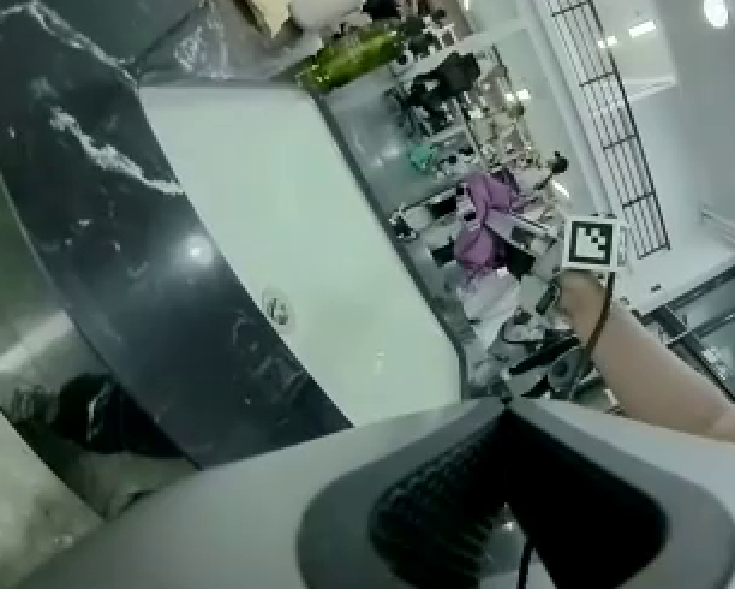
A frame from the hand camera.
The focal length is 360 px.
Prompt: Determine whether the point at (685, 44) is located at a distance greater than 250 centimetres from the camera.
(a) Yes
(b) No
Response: (a) Yes

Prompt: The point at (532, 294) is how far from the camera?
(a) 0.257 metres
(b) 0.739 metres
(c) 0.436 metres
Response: (c) 0.436 metres

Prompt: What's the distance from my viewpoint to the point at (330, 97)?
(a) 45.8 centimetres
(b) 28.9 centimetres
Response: (a) 45.8 centimetres

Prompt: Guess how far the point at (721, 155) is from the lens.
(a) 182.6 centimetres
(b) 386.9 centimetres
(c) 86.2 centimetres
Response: (b) 386.9 centimetres

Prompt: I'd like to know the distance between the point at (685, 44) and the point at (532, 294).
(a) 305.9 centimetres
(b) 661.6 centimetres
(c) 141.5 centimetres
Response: (b) 661.6 centimetres

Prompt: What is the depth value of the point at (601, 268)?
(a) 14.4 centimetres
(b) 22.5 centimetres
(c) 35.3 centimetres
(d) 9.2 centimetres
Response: (c) 35.3 centimetres

